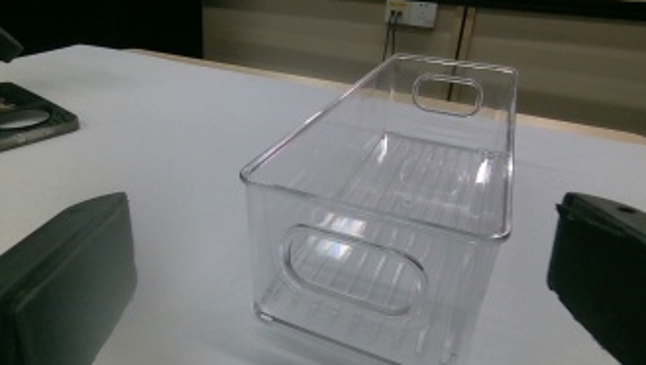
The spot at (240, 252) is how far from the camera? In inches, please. 9.5 inches
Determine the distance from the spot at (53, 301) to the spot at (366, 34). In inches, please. 63.5 inches
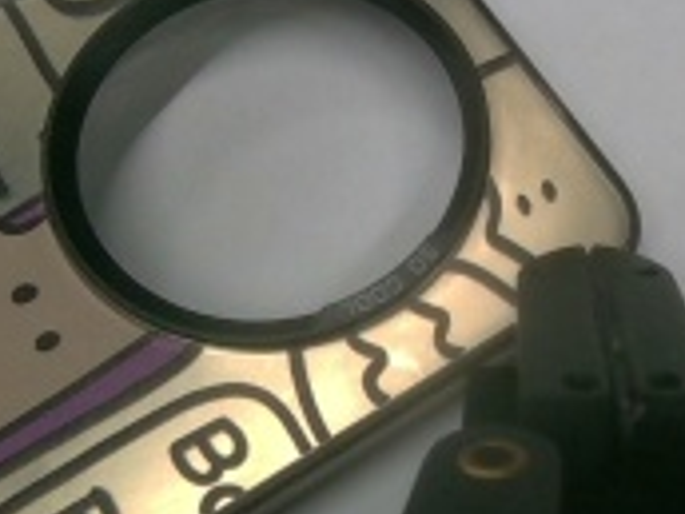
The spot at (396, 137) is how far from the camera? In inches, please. 5.1 inches
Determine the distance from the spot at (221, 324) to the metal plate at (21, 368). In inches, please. 1.0 inches
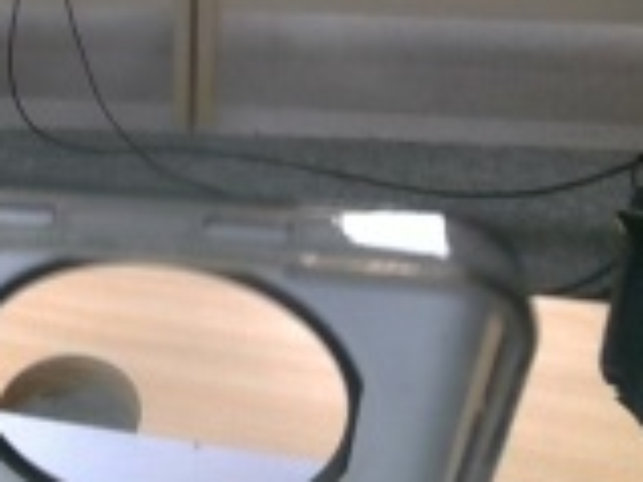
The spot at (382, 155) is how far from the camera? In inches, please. 62.5 inches
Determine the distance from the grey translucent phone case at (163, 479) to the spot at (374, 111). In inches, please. 57.5 inches
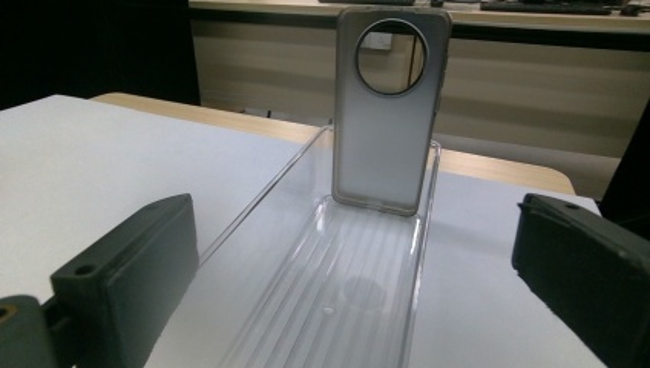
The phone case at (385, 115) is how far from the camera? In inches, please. 10.4 inches
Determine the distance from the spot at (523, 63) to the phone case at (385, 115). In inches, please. 50.1 inches
